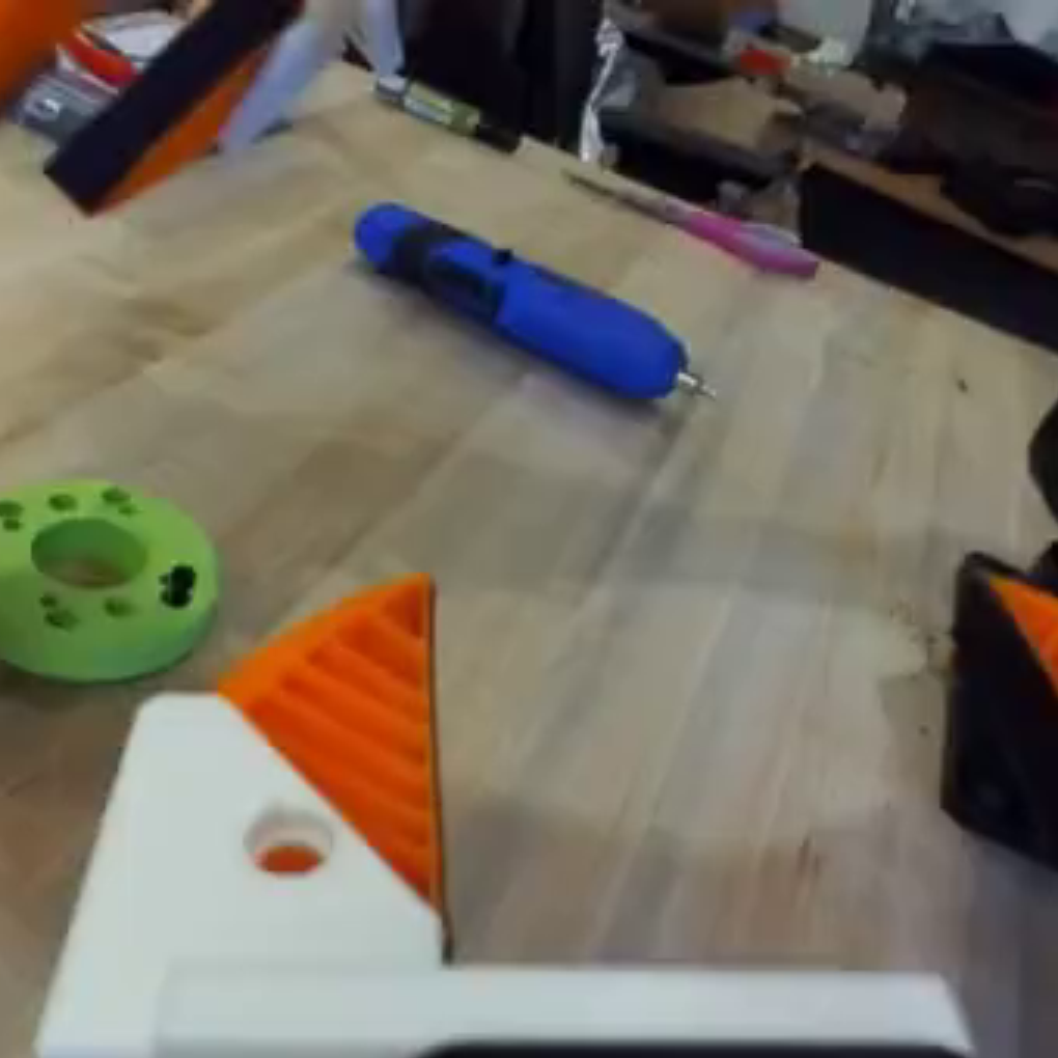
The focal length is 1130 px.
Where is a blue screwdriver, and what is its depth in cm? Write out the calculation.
Location: (599, 337)
Edge pixels: (357, 231), (706, 386)
Apparent span = sqrt((706 - 357)^2 + (386 - 231)^2) = 382 px
Physical span: about 22.2 cm
Depth = focal length * physical span / apparent span = 1130 * 22.2 / 382 = 65.7 cm
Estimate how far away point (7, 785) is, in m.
0.328
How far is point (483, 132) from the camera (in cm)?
91.7
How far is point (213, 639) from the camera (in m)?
0.397
